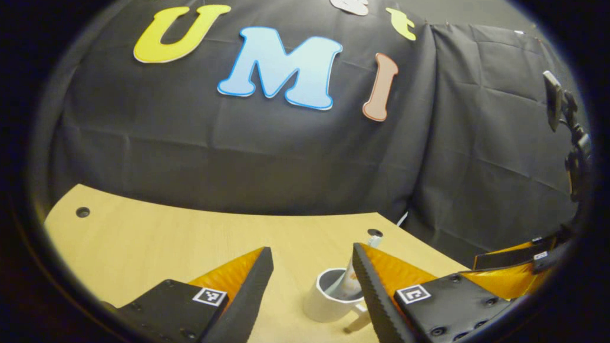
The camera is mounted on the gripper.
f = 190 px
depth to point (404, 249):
52.8 centimeters
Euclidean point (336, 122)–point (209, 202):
57.1 centimeters
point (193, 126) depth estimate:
51.2 centimeters
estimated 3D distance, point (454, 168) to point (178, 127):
119.5 centimeters
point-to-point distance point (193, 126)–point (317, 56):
51.3 centimeters
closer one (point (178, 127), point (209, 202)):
Point (178, 127)
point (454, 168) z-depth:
73.4 centimeters
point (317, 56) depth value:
56.5 centimeters
